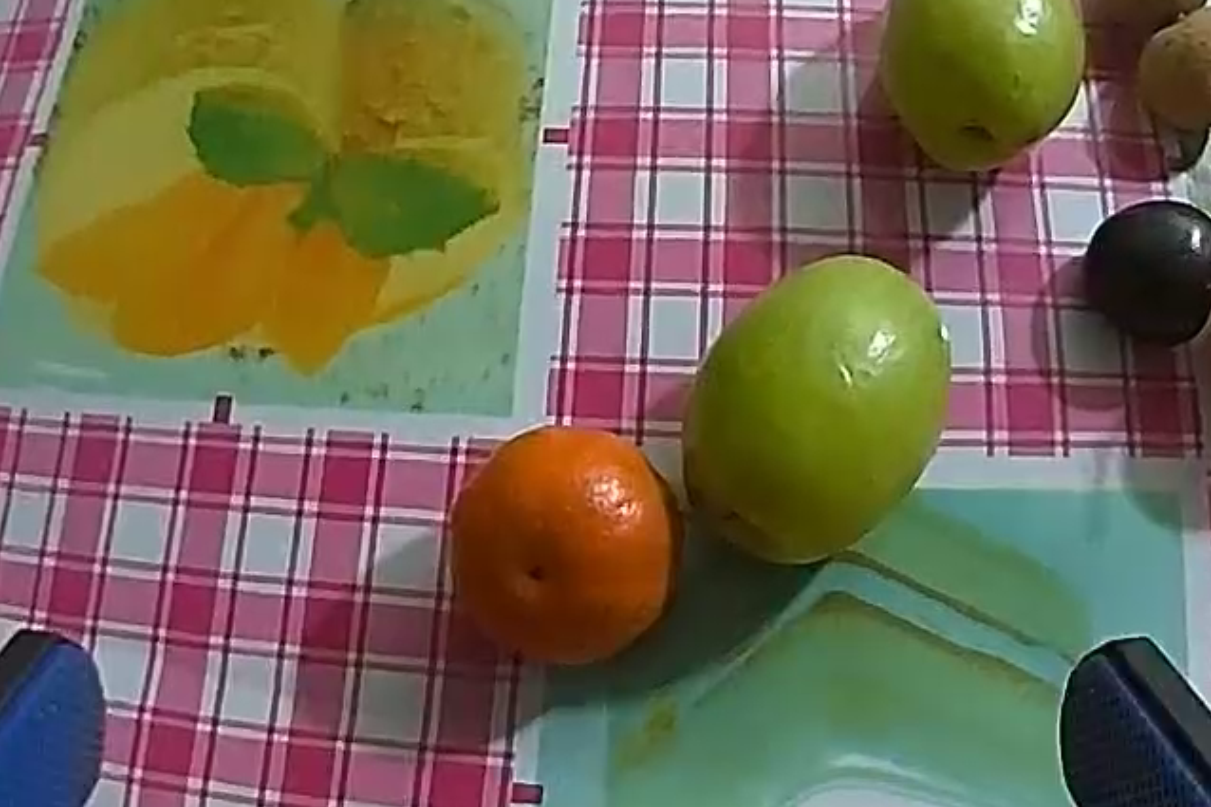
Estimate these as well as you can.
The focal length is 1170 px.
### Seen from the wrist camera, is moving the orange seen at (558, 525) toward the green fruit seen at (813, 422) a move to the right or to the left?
Right

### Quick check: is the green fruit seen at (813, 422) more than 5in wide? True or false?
False

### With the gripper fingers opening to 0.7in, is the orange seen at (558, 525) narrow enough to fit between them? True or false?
False

